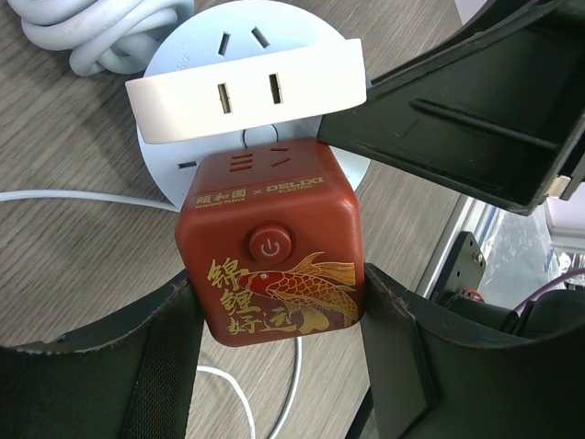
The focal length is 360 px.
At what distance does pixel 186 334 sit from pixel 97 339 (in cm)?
4.5

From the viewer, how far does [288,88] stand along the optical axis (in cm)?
10.9

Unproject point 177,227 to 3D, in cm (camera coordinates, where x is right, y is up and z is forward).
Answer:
(-3.4, -0.2, 10.6)

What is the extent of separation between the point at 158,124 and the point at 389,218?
0.768ft

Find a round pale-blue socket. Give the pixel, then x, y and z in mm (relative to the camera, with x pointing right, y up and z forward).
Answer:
[210, 44], at (-30, 65, 133)

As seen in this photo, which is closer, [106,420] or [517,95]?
[106,420]

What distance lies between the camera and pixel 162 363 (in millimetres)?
91

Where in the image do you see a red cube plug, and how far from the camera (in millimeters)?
(269, 247), 106 millimeters

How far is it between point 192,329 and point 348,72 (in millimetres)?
96

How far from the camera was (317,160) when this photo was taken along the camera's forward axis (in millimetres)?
123

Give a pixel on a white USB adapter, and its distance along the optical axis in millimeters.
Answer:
(242, 95), 108 millimeters

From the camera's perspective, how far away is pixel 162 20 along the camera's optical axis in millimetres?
140

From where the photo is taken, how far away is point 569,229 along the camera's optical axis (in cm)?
58.0

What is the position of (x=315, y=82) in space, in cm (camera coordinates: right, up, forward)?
(0.7, 4.1, 10.9)

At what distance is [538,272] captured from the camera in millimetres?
563

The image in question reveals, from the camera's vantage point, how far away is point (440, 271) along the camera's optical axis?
365 millimetres

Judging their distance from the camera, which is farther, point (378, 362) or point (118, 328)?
point (378, 362)

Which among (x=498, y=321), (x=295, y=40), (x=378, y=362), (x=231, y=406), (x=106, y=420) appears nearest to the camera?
(x=106, y=420)

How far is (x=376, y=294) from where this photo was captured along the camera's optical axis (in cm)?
11.3
